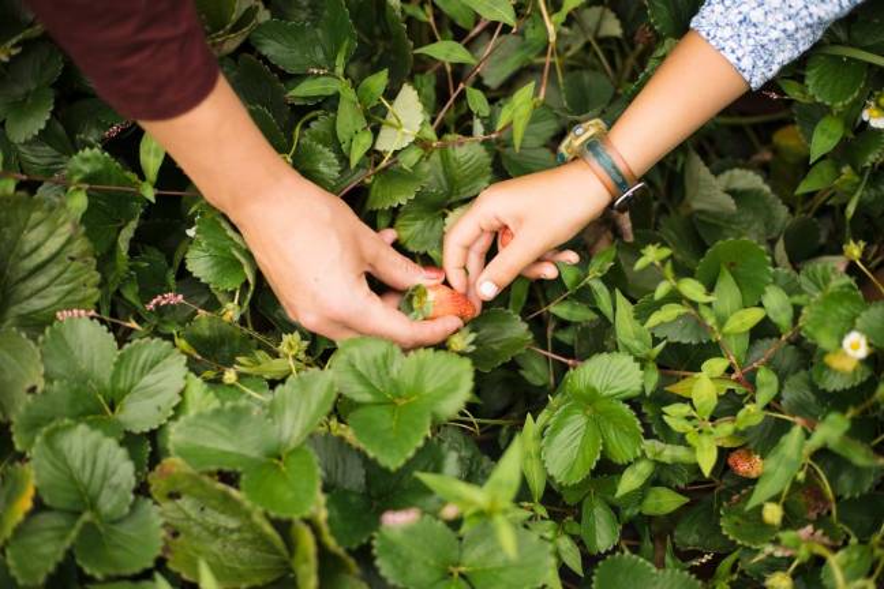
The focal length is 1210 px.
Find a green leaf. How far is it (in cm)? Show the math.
Location: (223, 438)
Edges: (169, 439), (273, 438)
Apparent span = sqrt((273 - 169)**2 + (439 - 438)**2) = 104 px
True span ~ 5.0 cm
Distance = focal length * true span / apparent span = 1210 * 5.0 / 104 = 58.2 cm
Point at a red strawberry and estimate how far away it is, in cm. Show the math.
Location: (437, 303)
Edges: (403, 300), (475, 307)
Apparent span = sqrt((475 - 403)**2 + (307 - 300)**2) = 72 px
True span ~ 4.0 cm
Distance = focal length * true span / apparent span = 1210 * 4.0 / 72 = 67.2 cm
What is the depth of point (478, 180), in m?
0.71
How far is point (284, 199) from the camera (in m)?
0.62
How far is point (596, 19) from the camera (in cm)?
80.5
